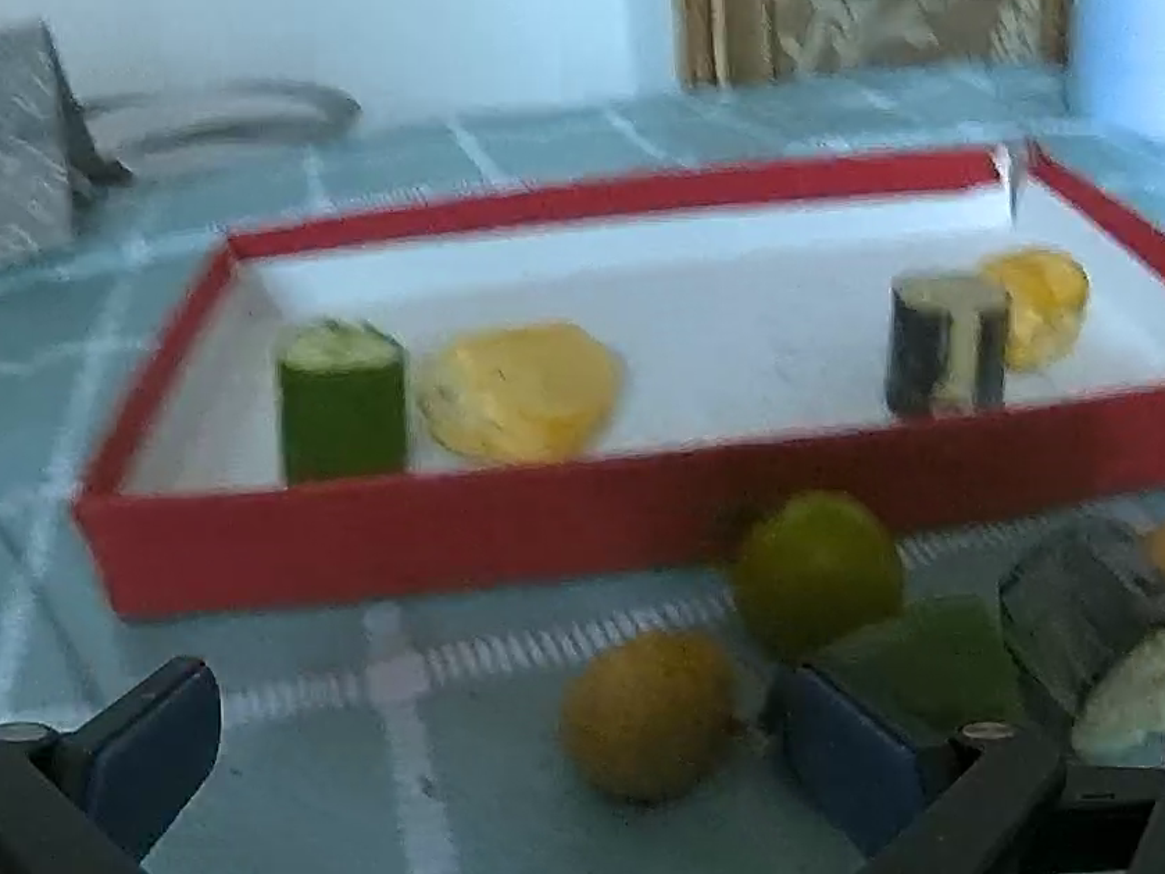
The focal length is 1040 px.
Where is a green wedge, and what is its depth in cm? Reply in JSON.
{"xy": [928, 660], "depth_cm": 15.8}
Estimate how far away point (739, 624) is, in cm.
21.3
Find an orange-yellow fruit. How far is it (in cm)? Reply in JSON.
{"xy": [646, 716], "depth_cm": 16.7}
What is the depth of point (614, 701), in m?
0.169
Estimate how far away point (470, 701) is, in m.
0.203
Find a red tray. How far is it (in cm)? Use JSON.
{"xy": [657, 521], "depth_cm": 22.1}
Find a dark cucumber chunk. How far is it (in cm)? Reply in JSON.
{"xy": [1115, 632], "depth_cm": 15.4}
